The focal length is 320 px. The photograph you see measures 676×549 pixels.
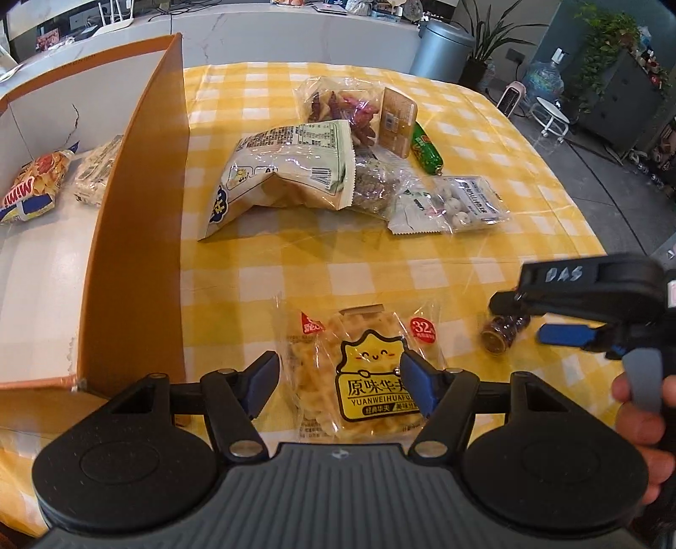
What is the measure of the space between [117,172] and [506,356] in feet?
0.88

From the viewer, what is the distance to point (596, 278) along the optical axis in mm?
107

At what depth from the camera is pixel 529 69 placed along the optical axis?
4.994ft

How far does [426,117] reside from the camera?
0.38 metres

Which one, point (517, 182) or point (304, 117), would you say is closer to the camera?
point (304, 117)

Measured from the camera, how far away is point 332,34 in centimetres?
110.0

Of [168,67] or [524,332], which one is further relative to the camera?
[524,332]

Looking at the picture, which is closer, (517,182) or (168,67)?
(168,67)

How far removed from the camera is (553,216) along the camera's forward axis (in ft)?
1.08

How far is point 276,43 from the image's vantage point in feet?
3.56

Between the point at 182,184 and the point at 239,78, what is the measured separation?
233mm

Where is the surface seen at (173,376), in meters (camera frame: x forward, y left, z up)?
(0.145, 0.086, -0.049)

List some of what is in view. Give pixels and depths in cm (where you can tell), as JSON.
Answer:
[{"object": "chips bag", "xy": [34, 186]}, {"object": "pale packet", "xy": [95, 169], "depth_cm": 20.0}, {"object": "big pale bag", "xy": [291, 169], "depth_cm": 19.8}, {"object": "green sausage", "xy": [426, 148], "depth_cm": 30.1}, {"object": "clear waffle packet", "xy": [359, 376]}, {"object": "orange cardboard box", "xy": [139, 237], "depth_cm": 12.1}]

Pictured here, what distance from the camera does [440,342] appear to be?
0.21 m

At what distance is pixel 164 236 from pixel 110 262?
8.7cm

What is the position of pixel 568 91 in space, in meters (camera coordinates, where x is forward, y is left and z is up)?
(1.528, -1.709, 1.418)

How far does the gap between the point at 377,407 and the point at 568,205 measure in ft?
1.35

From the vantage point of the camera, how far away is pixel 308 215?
0.25m
